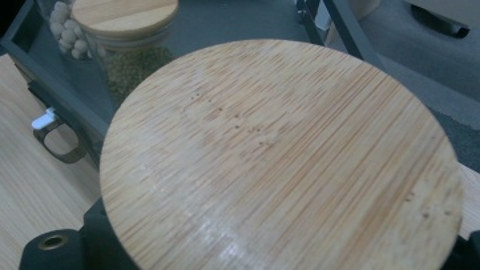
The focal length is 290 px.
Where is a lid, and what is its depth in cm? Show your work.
Pixel: (279, 176)
Edges: (100, 179), (460, 179)
Size in the image = 460 − 100 = 360 px
Physical size ≈ 8.5 cm
Depth = focal length × physical size ÷ size in the image = 290 × 8.5 ÷ 360 = 6.8 cm
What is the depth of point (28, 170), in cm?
34.5
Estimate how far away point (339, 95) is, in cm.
8.3
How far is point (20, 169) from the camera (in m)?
0.35
